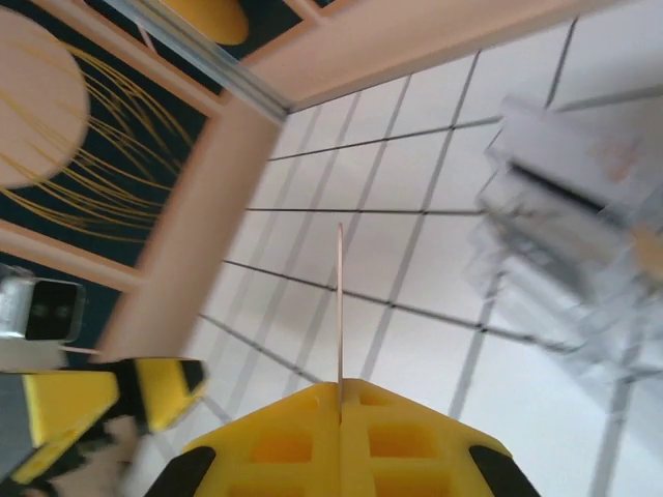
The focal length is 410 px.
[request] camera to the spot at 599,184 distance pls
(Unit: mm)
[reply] The camera is 204 millimetres from the spot at 599,184.
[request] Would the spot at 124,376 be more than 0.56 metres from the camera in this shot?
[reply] no
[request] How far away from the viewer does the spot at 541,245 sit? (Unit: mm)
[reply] Looks like 241 millimetres.
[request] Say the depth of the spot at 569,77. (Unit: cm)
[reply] It's roughly 35 centimetres from the lens.
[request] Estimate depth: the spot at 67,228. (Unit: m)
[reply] The spot at 67,228 sits about 0.64 metres away.
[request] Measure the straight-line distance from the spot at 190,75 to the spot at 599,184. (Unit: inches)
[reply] I get 28 inches.
